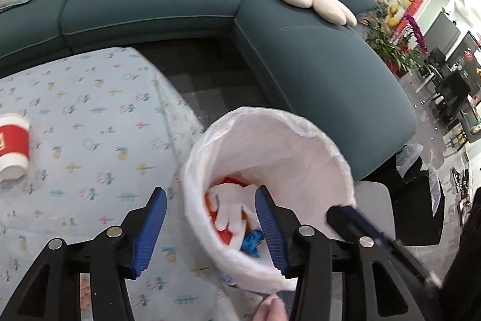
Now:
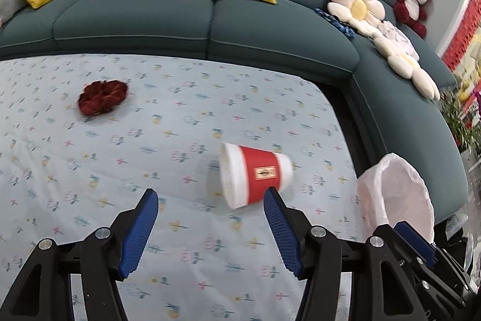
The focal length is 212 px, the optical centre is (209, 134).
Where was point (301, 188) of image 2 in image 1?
[82, 194]
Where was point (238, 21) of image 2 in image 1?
[85, 5]
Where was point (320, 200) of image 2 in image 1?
[109, 205]
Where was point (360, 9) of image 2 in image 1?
out of view
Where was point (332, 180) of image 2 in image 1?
[128, 174]
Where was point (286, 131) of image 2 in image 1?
[72, 125]
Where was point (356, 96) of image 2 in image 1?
[242, 41]
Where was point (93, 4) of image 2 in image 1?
out of view
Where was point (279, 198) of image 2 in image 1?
on the gripper
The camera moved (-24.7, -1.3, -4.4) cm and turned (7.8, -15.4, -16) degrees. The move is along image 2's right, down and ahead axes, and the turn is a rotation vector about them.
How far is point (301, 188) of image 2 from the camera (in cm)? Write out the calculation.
Same point in image 1: (82, 194)
Lens distortion: too large to triangulate
Depth ≈ 28.6 cm
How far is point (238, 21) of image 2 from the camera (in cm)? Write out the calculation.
Same point in image 1: (85, 5)
Lens distortion: too large to triangulate
Depth ≈ 72.5 cm
